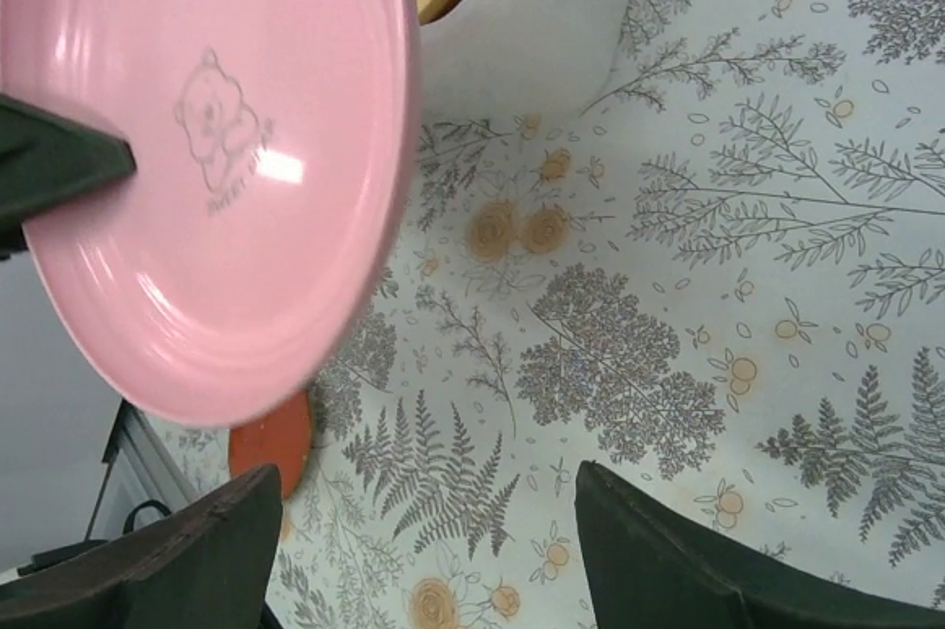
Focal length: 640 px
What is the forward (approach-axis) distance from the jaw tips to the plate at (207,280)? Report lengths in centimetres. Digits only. 9.3
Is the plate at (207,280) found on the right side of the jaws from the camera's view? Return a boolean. False
